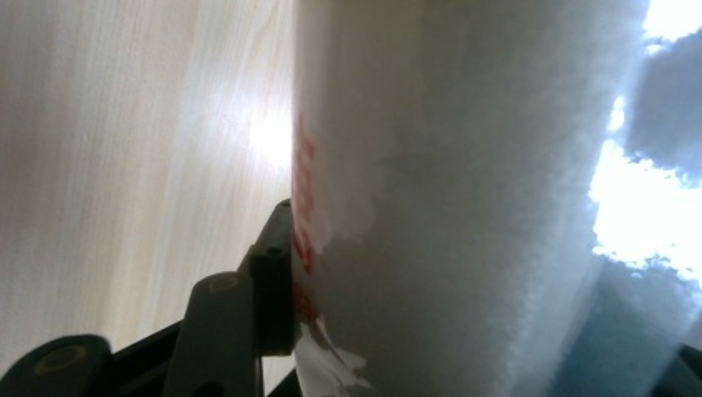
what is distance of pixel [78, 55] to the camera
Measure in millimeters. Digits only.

136

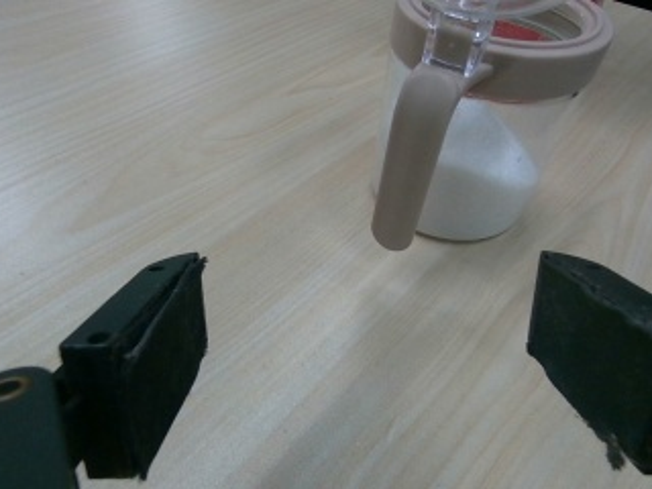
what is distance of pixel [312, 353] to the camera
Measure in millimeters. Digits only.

169

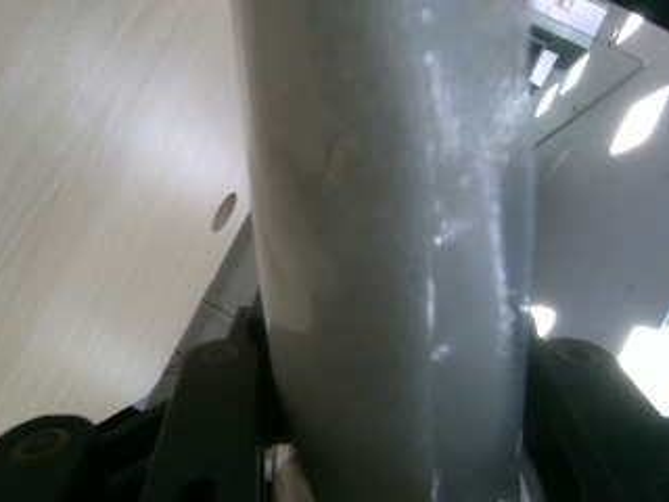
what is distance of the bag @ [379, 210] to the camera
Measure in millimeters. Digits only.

59

